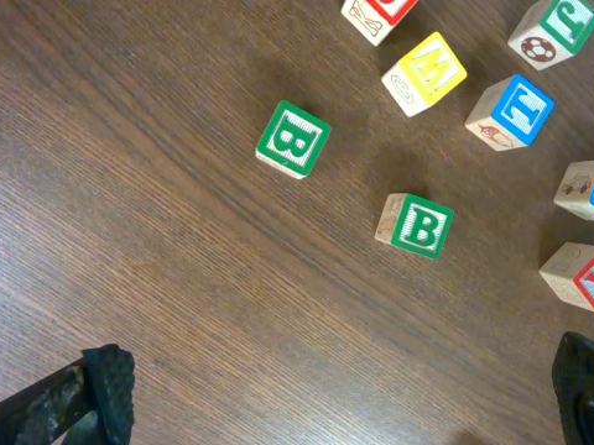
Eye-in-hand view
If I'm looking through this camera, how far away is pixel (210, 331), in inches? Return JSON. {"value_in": 9.4}
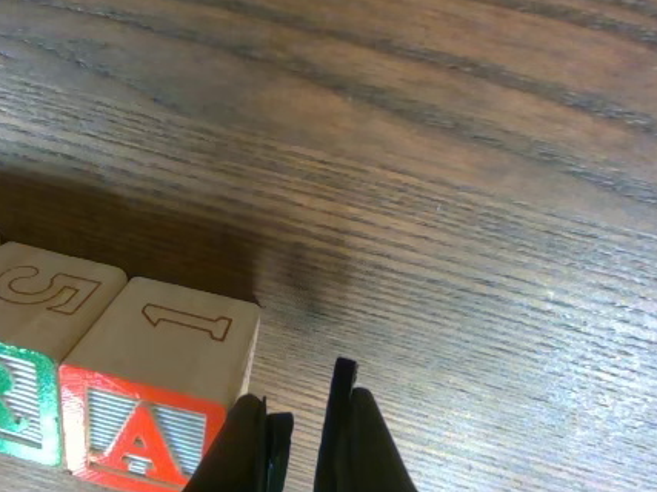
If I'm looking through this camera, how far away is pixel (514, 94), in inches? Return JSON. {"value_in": 3.3}
